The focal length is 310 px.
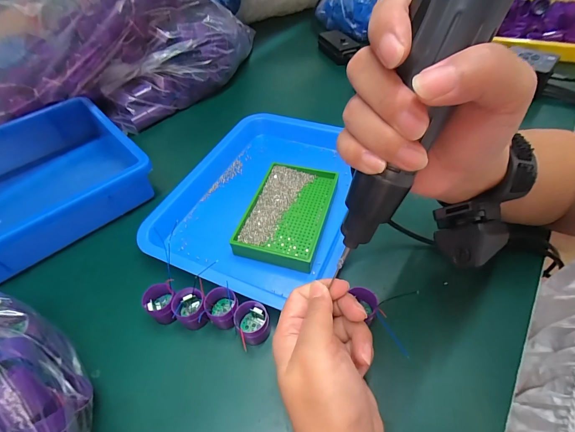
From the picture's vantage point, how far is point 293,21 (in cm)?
85.8

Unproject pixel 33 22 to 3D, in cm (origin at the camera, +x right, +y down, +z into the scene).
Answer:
(-52.8, -40.2, 64.2)

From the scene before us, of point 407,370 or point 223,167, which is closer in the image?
point 407,370

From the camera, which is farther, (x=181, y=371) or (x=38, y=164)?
(x=38, y=164)

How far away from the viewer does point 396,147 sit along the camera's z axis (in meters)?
0.151

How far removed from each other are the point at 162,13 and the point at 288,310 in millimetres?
505

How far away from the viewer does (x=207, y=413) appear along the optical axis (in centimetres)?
25.8

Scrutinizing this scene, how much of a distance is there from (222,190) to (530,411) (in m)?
0.373

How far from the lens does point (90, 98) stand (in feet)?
1.637

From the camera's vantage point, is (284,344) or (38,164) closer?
(284,344)

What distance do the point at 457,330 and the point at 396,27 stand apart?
0.270 meters

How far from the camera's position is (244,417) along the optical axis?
251 mm

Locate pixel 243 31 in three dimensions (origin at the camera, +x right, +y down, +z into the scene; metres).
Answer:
(-0.094, -0.400, 0.671)

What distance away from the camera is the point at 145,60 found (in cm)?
49.3

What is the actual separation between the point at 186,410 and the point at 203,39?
0.528 m

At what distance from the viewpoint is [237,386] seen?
0.266m

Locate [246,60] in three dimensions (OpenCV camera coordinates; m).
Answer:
(-0.091, -0.346, 0.690)

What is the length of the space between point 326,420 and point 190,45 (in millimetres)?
545

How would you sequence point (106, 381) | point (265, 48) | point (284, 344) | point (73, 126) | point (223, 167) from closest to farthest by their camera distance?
point (284, 344) < point (106, 381) < point (223, 167) < point (73, 126) < point (265, 48)

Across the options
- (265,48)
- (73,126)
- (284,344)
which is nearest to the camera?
(284,344)

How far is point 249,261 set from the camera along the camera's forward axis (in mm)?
341

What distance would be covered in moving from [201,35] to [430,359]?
1.834 feet

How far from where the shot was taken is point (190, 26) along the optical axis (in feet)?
1.639
